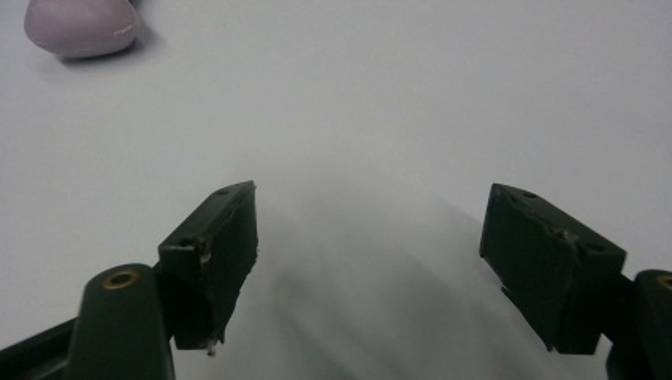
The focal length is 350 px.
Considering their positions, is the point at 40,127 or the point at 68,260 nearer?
the point at 68,260

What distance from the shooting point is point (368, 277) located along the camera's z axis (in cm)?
12.3

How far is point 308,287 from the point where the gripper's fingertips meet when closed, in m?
0.03

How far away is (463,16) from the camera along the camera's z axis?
0.23m

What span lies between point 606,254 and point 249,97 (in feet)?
0.52

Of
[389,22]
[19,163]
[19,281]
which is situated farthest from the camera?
[389,22]

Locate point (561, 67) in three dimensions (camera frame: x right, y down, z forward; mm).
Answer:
(134, -72, 202)

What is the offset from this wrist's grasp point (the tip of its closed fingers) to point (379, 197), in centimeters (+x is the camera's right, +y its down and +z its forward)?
(0.9, -0.3, 3.1)

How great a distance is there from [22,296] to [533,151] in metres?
0.21

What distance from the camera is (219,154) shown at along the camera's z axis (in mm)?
154

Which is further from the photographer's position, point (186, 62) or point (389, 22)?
point (389, 22)

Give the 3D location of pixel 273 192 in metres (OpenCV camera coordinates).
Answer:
(-0.026, 0.001, 0.143)

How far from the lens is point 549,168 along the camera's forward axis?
6.13 inches

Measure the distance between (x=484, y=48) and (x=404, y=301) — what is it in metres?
0.17

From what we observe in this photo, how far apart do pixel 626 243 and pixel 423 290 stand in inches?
3.39

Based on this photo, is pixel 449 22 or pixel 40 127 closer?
pixel 40 127

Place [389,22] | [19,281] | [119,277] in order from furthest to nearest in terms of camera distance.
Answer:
1. [389,22]
2. [19,281]
3. [119,277]

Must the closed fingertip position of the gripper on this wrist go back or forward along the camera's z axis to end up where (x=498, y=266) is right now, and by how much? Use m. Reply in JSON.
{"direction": "back", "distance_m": 0.021}

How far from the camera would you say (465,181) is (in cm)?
15.0

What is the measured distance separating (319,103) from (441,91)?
0.218ft

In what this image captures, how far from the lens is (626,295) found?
6.6 centimetres

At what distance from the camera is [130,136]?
0.517 ft

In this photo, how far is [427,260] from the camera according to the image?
0.419ft

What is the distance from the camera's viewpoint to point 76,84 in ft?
0.58

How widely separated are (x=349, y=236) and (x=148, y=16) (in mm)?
199

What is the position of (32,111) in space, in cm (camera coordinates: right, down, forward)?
(-14.7, -3.8, 16.6)

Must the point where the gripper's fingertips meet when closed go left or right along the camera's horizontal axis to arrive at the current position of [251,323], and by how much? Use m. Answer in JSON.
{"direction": "left", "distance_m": 0.036}
